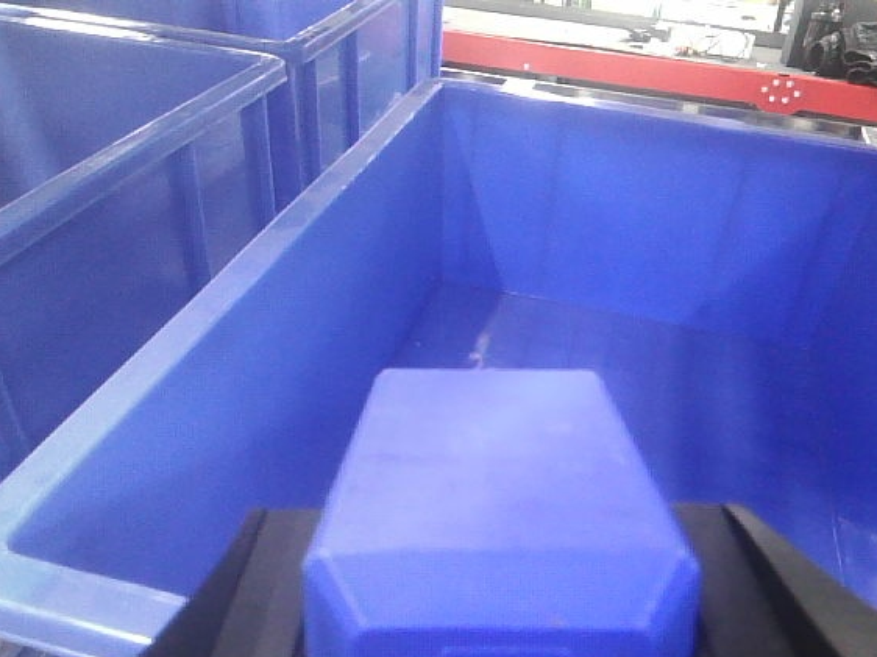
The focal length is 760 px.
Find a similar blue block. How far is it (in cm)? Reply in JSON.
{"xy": [487, 486], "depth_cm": 8.7}
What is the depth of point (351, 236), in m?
0.44
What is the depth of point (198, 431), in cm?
31.4
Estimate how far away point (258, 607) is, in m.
0.08
